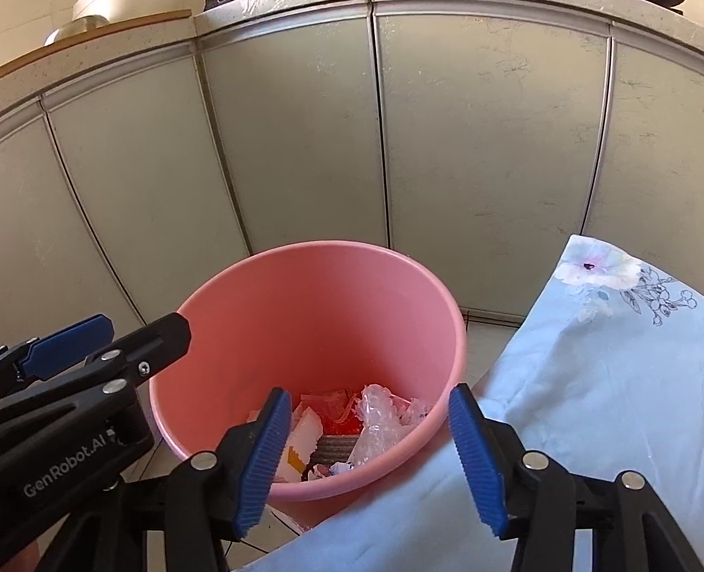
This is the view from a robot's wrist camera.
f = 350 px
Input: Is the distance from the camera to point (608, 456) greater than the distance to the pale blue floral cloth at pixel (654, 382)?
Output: No.
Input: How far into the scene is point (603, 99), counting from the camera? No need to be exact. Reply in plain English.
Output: Around 41 cm.
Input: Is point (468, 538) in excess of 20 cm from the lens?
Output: No.
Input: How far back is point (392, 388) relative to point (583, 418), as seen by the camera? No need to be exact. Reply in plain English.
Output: Roughly 21 cm farther from the camera.
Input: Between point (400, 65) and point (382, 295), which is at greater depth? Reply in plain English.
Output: Point (400, 65) is farther.
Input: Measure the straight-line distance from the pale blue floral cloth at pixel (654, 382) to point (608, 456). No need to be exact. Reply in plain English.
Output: About 7 cm apart.
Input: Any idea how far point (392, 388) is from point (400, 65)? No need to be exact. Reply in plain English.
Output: I'd say 51 cm.
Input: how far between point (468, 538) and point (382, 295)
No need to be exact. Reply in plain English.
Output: I get 22 cm.
